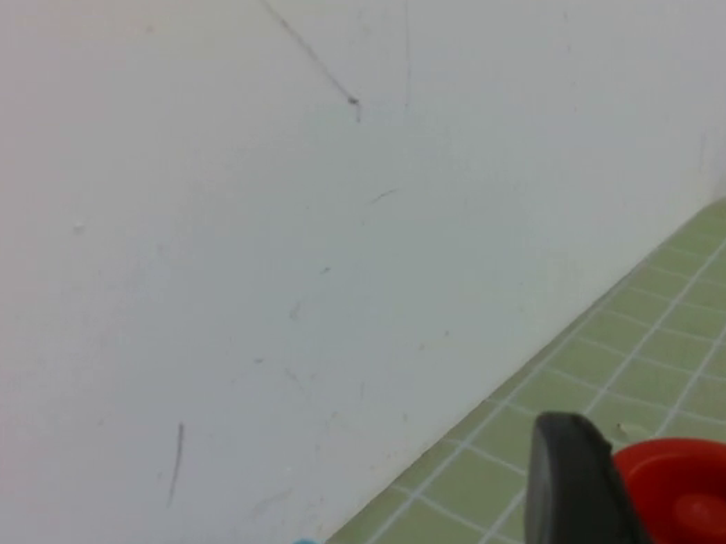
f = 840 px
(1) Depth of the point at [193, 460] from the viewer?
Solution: The camera is 0.311 meters from the point at [193, 460].
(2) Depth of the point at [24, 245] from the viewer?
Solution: The camera is 0.241 meters from the point at [24, 245].
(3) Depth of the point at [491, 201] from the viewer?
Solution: The camera is 0.450 meters from the point at [491, 201].
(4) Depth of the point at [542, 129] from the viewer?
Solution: The camera is 0.481 meters from the point at [542, 129].
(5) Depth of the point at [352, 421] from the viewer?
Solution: The camera is 0.386 meters from the point at [352, 421].
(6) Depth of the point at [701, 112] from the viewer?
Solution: The camera is 0.710 meters from the point at [701, 112].
